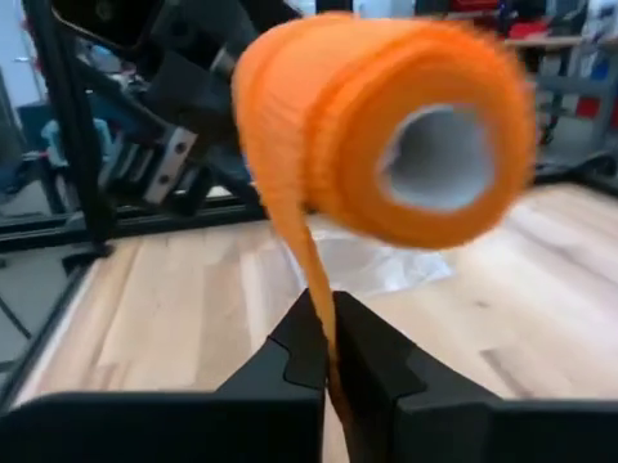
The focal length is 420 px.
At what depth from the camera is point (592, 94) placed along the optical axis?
2.96 m

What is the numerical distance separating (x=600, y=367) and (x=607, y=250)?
0.21 meters

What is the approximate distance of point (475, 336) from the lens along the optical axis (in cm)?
35.1

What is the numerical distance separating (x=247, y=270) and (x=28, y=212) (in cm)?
257.7

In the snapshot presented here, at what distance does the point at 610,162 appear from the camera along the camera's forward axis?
2.219 ft

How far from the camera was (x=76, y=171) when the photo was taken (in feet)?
1.68

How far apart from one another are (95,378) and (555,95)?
3.98 m

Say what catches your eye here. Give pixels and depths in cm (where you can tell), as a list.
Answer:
- roll (377, 129): 6.9 cm
- pale hollow core (435, 157): 7.6 cm
- loose strip (308, 269)

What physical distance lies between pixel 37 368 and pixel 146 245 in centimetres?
22.7

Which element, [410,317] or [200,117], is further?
[410,317]

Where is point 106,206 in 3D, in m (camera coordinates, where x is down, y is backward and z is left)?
(-0.034, -0.547, 0.273)

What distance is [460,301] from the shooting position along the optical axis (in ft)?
1.30

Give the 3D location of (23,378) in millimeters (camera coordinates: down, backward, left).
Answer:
(119, -324, 231)

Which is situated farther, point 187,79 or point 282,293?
point 282,293

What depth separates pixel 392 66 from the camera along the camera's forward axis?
66 millimetres

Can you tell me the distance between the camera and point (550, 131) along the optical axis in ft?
12.08

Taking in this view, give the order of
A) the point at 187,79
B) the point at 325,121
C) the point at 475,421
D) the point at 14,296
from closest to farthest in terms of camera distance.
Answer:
the point at 475,421 → the point at 325,121 → the point at 187,79 → the point at 14,296

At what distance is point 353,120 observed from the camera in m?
0.07
